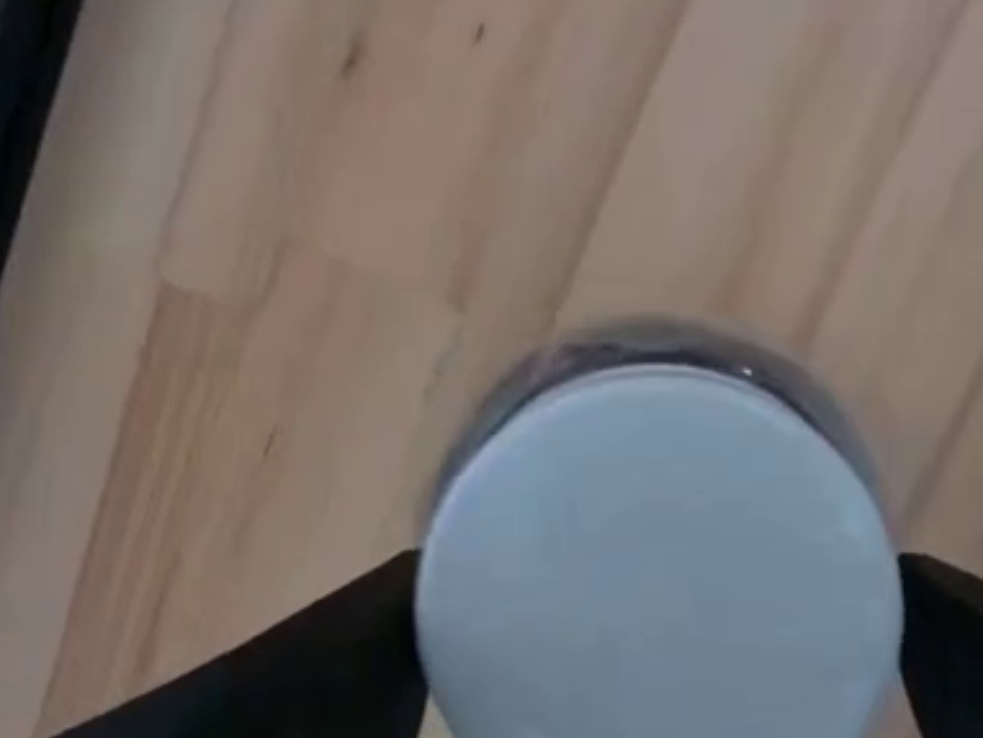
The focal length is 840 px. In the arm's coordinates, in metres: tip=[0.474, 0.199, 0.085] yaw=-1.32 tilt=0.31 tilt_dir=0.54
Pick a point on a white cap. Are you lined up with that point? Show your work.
White cap: at (657, 600)
Where the gripper would land: (679, 598)
Offset right in the picture ≈ -0.003 m
Offset up in the picture ≈ 0.006 m
Picture right, in the arm's axes = (cos(yaw), sin(yaw)) = (cos(-1.32), sin(-1.32)) = (0.248, -0.969)
Picture up, in the arm's axes = (-sin(yaw), cos(yaw)) = (0.969, 0.248)
Move = offset right × picture right + offset up × picture up = -0.003 × (0.248, -0.969) + 0.006 × (0.969, 0.248) = (0.005, 0.004) m
New position = tip + move = (0.474, 0.199) + (0.005, 0.004) = (0.479, 0.203) m
Length of the move = √(0.005² + 0.004²) = 0.006 m
Lined up (within 0.02 m)? 0.006 < 0.02, so yes
